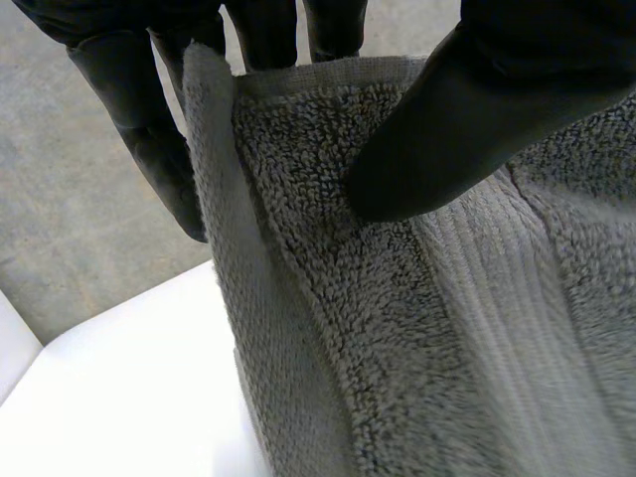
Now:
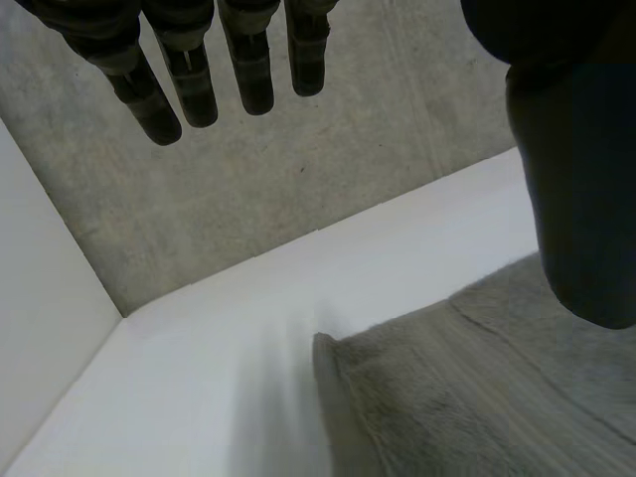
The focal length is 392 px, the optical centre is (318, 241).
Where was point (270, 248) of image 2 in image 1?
[194, 266]
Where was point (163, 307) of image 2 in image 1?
[88, 330]
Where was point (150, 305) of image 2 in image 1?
[73, 330]
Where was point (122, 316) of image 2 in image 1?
[42, 345]
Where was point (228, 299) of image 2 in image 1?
[155, 315]
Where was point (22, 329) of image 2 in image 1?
out of view
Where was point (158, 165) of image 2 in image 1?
[76, 192]
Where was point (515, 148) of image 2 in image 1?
hidden
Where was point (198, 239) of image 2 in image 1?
[121, 262]
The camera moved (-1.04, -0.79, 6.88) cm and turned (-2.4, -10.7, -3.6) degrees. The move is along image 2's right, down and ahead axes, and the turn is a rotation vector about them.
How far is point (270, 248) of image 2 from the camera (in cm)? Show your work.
Same point in image 1: (194, 266)
Lens distortion: small
With the camera's turn undone = (194, 266) rotated by (2.4, 10.7, 3.6) degrees = (270, 244)
Shift in y = 244 - 248 = -4 px, too small to triangulate
Estimated depth: about 63.9 cm
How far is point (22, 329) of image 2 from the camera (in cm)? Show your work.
Same point in image 1: out of view, so can't triangulate
Estimated depth: about 41.2 cm
